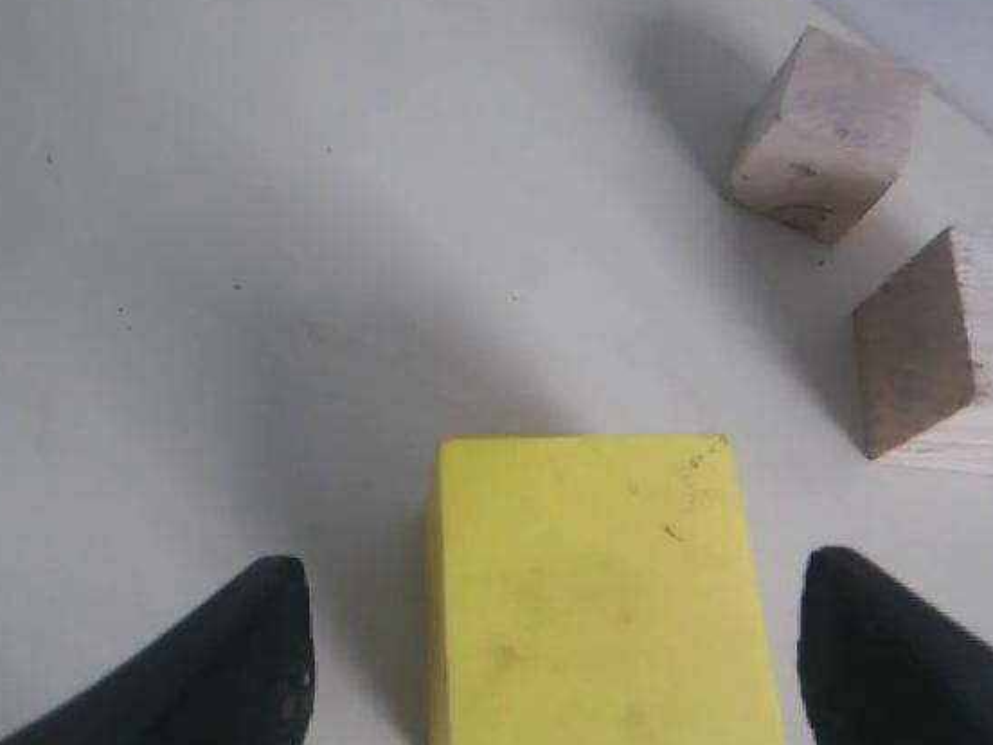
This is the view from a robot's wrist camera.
If the yellow cube at x=598, y=639 is dragged toward the small wood cube at x=826, y=143, which side of the yellow cube at x=598, y=639 leads, left or right? Right
Suppose the small wood cube at x=826, y=143 and the yellow cube at x=598, y=639 traded spots. Would the small wood cube at x=826, y=143 then be nearer the camera than the yellow cube at x=598, y=639? Yes
Sweeping the small wood cube at x=826, y=143 closer to the yellow cube at x=598, y=639: fingers go on which side of the small wood cube at x=826, y=143, right or left, in the camera view? Right
In a depth map from this camera where larger values mean farther, would the small wood cube at x=826, y=143 have a smaller value than the yellow cube at x=598, y=639? No
